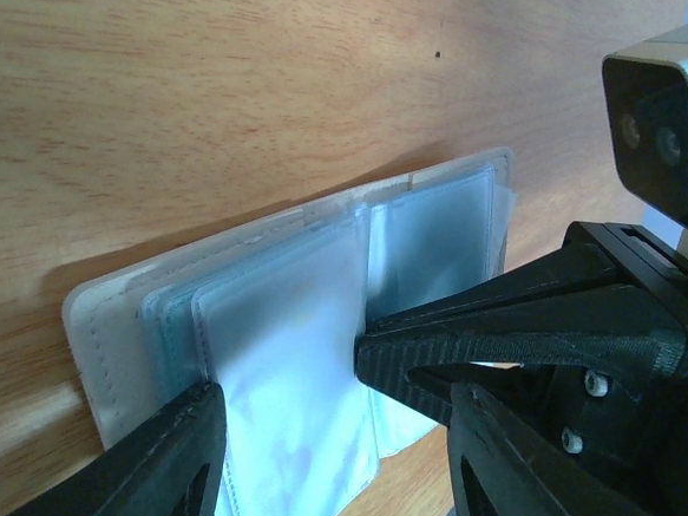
The additional distance from the camera to the spot at (587, 25), beyond the spot at (482, 195), is 8 centimeters.
In this image, the depth of the spot at (93, 263) is roughly 8 centimeters.
The z-distance from the camera to the spot at (667, 253) is 15 centimeters.
As for the spot at (233, 210) and the spot at (159, 442), the farther away is the spot at (233, 210).
The depth of the spot at (495, 300) is 14 centimeters.
